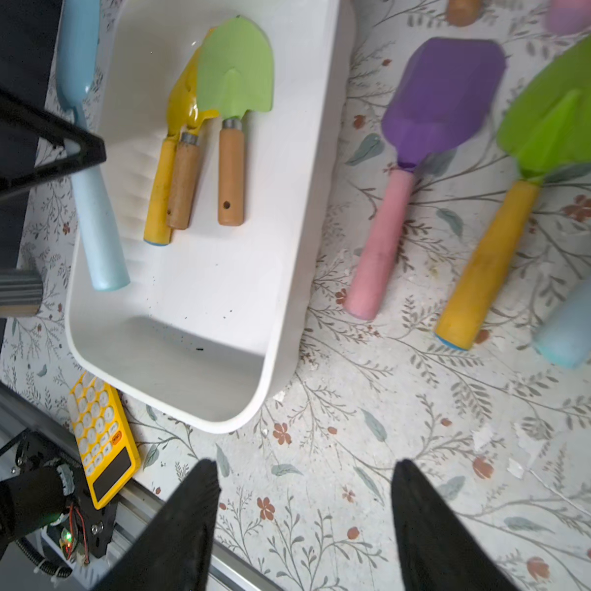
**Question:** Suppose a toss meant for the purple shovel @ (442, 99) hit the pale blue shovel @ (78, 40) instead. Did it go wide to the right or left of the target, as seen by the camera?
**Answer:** Left.

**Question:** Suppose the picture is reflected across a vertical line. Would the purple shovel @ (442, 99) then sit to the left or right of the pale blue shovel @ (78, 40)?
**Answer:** Left.

